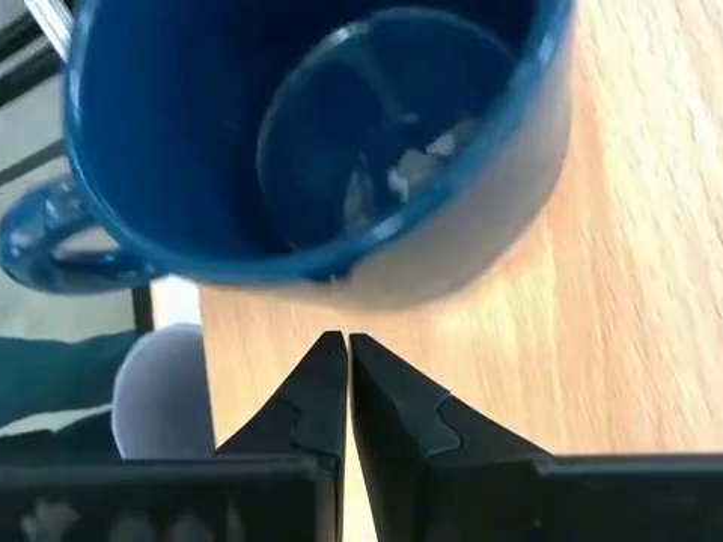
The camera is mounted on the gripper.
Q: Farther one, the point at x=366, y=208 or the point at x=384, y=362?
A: The point at x=366, y=208
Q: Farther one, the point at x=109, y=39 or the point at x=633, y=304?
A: The point at x=633, y=304
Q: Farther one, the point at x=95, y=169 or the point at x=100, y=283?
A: The point at x=100, y=283
